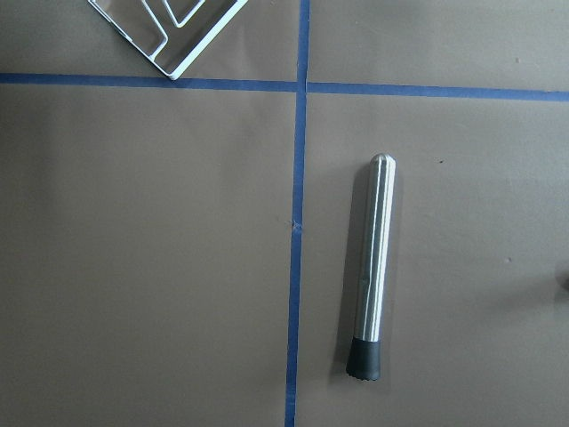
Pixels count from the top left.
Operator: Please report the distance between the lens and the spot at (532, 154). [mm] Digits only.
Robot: 394
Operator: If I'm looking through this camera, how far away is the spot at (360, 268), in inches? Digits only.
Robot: 15
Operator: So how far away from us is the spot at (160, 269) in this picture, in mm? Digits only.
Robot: 395
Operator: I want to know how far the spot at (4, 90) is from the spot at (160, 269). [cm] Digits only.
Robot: 22
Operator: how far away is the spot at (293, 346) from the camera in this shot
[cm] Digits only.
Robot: 40
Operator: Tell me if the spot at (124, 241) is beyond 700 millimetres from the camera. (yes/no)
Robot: No.
